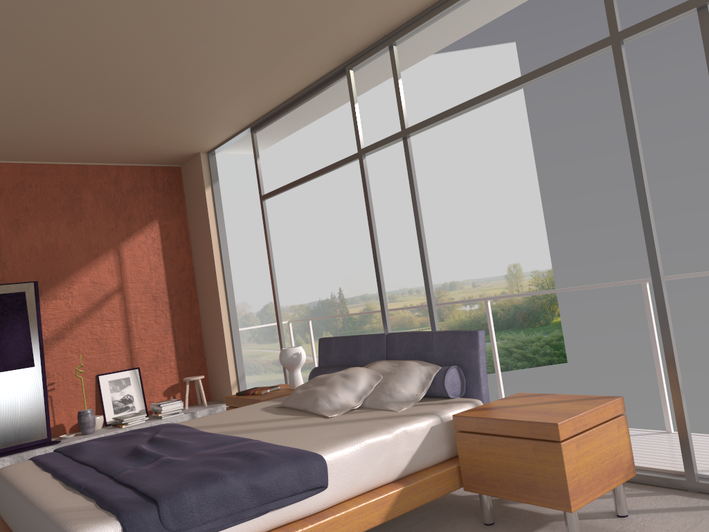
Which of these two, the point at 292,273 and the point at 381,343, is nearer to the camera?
the point at 381,343

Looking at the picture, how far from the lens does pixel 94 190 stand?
22.5 ft

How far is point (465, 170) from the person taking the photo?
78.7ft

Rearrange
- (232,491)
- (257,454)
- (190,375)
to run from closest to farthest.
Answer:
(232,491) → (257,454) → (190,375)

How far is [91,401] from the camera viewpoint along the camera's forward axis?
21.5ft

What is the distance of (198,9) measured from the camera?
3.84 metres

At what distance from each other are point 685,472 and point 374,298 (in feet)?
67.9

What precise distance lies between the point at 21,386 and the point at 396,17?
4707 millimetres

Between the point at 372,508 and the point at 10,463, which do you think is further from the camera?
the point at 10,463

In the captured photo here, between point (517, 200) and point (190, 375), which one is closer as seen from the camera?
point (190, 375)

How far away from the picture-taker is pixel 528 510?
10.6 ft

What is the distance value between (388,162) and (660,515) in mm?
21821

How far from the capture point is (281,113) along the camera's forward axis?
19.5 ft

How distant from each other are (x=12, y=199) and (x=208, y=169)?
2.05m

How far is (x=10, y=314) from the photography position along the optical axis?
584cm

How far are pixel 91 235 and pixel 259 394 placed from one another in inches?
121

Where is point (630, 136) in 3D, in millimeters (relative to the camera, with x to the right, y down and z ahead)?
(1459, -686, 3247)

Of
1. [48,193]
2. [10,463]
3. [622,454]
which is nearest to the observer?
[622,454]

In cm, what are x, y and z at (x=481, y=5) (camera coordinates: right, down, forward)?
(91, -185, 437)

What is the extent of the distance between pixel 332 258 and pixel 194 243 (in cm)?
1660

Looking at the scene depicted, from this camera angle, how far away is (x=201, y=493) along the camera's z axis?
2382mm

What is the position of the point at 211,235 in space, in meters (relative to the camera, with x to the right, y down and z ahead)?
(-1.64, -0.34, 7.03)

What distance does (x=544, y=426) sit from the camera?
2721 millimetres
